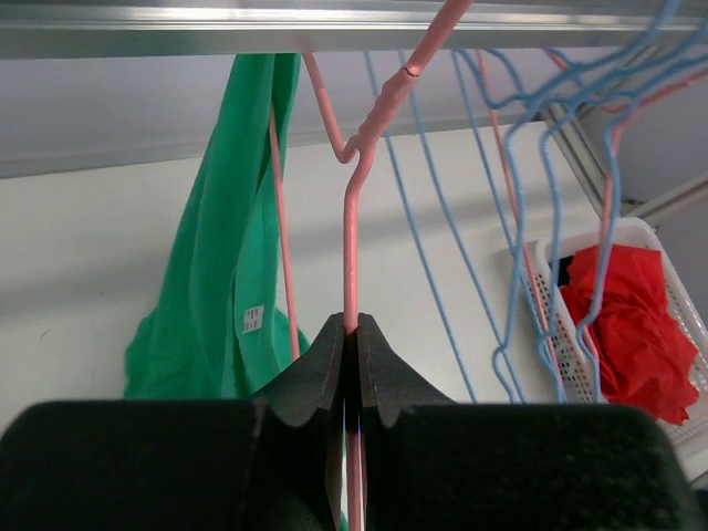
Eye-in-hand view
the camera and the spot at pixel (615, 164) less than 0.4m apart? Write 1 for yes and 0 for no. 0
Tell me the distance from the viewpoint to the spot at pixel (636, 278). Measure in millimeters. 626
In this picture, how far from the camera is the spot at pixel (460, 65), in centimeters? 69.9
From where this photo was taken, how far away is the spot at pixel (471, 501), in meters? 0.030
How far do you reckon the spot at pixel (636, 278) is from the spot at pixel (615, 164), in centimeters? 37.5
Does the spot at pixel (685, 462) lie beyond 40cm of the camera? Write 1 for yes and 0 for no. 1
